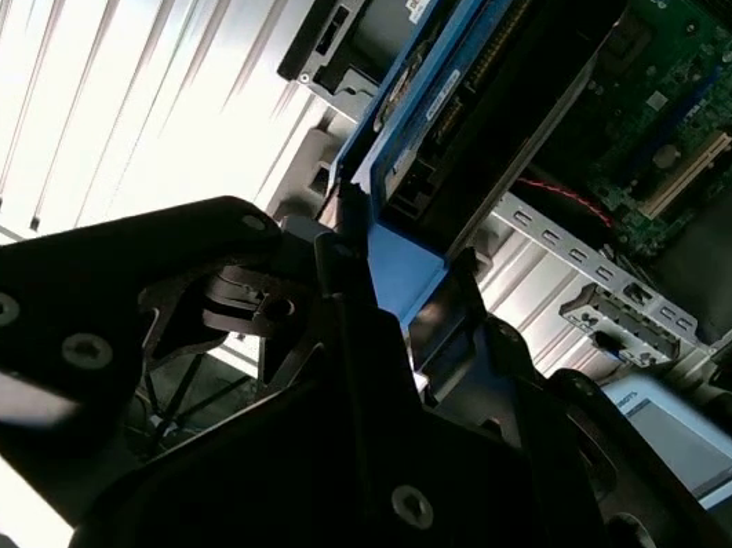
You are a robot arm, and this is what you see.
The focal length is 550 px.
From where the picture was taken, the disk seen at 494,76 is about 0.130 m away.
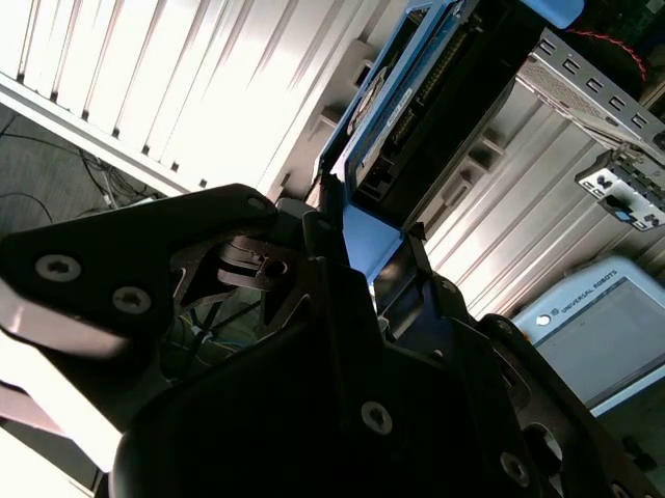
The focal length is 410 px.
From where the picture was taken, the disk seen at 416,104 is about 0.128 m away.
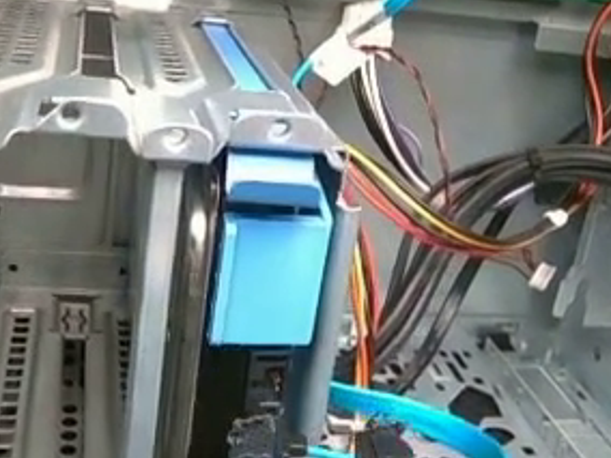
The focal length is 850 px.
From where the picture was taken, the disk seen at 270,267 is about 0.165 m away.
